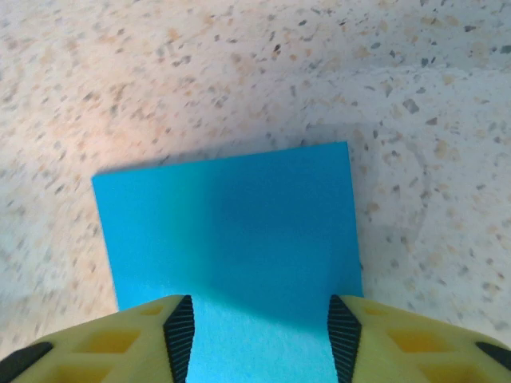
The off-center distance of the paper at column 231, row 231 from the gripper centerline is 1 cm to the left.
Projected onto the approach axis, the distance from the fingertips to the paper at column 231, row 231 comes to 2 cm.
